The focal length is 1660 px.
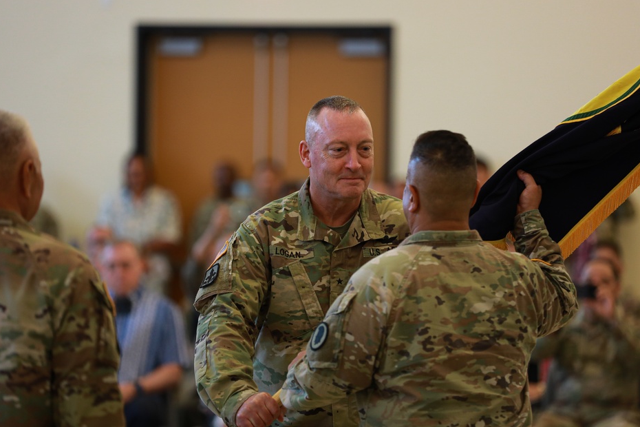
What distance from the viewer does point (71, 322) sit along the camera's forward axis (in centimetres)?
384

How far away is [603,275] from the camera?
9.96 m

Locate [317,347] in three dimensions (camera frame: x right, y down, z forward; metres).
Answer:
(-0.01, 0.33, 4.06)

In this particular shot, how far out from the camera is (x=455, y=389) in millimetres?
4003

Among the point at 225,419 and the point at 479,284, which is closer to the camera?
the point at 479,284

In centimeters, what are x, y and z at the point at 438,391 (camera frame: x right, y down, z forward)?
(29, 43, 400)

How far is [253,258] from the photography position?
17.3 feet

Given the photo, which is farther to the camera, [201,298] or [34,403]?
[201,298]

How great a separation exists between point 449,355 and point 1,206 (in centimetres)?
112

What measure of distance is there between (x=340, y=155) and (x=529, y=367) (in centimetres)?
504

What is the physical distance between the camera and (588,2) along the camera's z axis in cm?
1233

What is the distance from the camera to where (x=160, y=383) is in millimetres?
9681

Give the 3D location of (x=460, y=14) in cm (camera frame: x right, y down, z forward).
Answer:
(121, -173, 1442)

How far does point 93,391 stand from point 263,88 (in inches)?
465

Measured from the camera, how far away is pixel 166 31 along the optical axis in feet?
50.1

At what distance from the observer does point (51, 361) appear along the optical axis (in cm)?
386

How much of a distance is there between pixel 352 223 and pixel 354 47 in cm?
989

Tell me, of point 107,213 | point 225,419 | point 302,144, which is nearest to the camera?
point 225,419

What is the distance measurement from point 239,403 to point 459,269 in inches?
36.1

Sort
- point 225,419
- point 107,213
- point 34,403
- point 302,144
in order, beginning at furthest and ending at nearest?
point 107,213, point 302,144, point 225,419, point 34,403

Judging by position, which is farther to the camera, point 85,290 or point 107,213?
point 107,213

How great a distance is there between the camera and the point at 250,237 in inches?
210

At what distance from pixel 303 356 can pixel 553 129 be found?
4.85 feet
